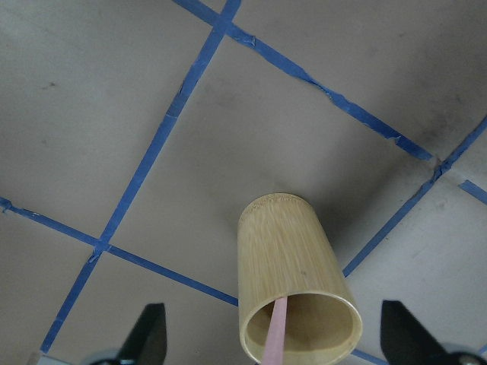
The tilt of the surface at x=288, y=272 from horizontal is 89 degrees.
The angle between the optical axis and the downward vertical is 27 degrees.
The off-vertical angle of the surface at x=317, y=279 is 0 degrees.
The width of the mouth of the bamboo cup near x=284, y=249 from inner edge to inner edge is 7.6 centimeters.
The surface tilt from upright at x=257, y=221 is 0 degrees.
